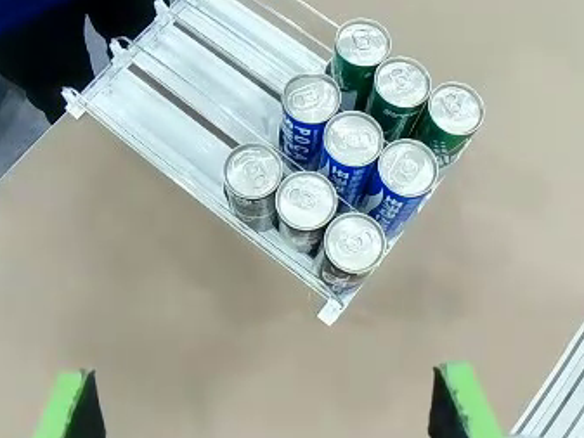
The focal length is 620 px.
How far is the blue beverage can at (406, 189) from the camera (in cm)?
53.0
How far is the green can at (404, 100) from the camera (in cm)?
55.0
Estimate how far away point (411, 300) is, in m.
0.619
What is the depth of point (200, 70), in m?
0.697
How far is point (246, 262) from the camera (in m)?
0.634
